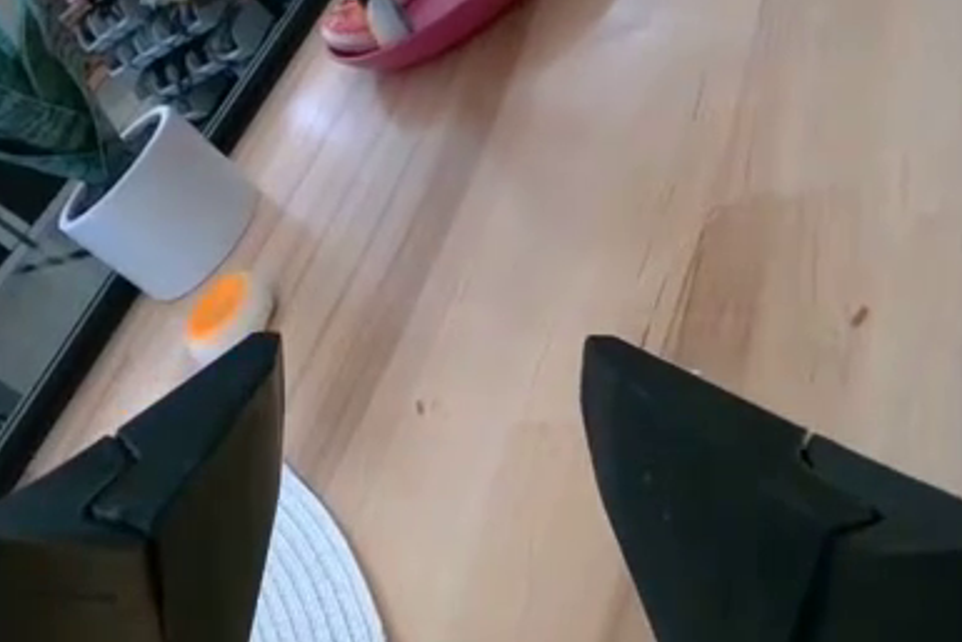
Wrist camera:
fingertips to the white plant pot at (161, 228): 361 mm
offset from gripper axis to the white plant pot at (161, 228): left 124 mm, then down 93 mm
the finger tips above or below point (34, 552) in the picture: above
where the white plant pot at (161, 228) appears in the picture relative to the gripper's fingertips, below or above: above
